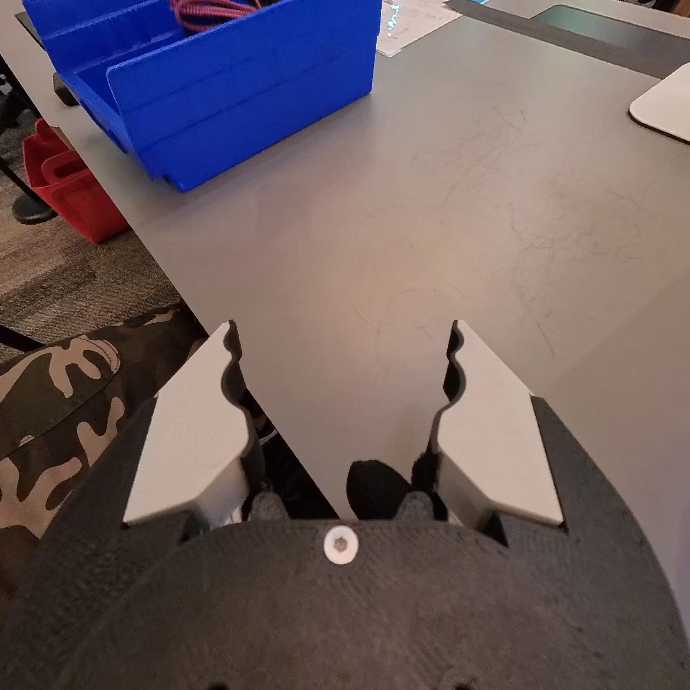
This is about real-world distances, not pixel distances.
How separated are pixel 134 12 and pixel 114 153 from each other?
0.480 feet

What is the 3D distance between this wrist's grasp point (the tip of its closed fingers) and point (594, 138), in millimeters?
358

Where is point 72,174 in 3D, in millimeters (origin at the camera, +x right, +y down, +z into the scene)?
(-950, -595, 1010)

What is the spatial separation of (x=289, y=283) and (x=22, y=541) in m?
0.240

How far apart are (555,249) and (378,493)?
238mm

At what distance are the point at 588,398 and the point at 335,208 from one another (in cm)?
24.9

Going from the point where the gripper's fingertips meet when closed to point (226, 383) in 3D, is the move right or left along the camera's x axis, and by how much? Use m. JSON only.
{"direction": "left", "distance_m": 0.037}

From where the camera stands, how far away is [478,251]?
24.4 cm

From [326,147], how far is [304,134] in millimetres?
37

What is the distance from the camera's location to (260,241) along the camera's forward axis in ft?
0.860

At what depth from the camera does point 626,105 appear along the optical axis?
1.056ft

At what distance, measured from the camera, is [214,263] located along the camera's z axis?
0.253 m

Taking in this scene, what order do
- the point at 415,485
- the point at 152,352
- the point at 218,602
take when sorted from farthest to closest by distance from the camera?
the point at 152,352, the point at 415,485, the point at 218,602

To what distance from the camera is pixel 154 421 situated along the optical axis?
7.6 centimetres

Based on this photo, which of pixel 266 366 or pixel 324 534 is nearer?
pixel 324 534

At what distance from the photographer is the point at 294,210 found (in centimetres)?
27.8

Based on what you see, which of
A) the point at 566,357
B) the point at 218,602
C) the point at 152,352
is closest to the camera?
the point at 218,602

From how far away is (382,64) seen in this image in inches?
15.40

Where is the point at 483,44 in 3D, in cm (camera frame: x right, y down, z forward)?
(19.2, -41.6, 40.1)

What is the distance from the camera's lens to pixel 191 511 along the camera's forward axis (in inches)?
2.31

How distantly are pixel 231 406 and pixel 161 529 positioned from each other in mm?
32

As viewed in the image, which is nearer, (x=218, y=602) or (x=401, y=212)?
(x=218, y=602)

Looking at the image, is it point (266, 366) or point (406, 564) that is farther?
point (266, 366)

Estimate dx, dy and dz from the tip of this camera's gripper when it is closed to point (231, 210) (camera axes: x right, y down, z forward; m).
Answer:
(-0.111, -0.116, 0.129)

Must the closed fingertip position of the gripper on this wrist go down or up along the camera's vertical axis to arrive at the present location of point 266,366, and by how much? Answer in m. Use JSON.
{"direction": "down", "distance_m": 0.030}

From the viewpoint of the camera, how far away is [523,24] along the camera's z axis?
1.380ft

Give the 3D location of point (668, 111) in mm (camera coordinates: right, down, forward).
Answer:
(343, -247, 306)
